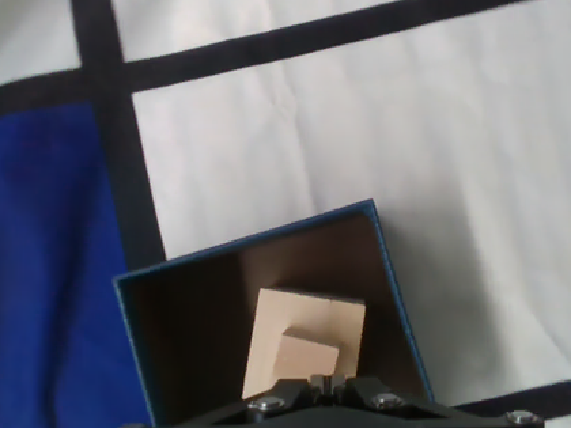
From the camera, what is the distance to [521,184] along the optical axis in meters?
0.379

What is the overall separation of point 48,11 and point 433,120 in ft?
0.861

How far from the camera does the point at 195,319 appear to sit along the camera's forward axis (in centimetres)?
39.4

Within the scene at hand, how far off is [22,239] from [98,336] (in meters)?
0.077

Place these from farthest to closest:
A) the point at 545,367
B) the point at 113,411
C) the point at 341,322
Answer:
the point at 113,411 > the point at 545,367 > the point at 341,322

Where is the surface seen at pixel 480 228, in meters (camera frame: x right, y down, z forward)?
(0.123, 0.009, 0.380)

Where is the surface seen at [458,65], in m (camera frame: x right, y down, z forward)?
(0.112, -0.096, 0.389)

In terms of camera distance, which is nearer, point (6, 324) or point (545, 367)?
point (545, 367)

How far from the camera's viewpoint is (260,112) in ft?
1.322

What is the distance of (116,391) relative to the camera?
15.76 inches

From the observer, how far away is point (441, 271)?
382 mm

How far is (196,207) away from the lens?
403 mm

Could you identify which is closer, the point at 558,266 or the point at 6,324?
the point at 558,266

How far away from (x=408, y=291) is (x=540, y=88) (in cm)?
15.5

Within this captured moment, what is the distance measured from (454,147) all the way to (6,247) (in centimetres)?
29.0

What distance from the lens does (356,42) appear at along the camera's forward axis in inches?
15.69

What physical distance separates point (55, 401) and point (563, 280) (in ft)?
1.078

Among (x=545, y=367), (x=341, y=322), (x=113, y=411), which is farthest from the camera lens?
(x=113, y=411)

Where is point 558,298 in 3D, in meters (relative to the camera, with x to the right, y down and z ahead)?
(0.170, 0.053, 0.371)

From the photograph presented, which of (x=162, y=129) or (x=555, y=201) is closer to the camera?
(x=555, y=201)

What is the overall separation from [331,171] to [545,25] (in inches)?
6.59

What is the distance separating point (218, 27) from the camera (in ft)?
1.345

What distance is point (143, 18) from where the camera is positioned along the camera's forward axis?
416mm
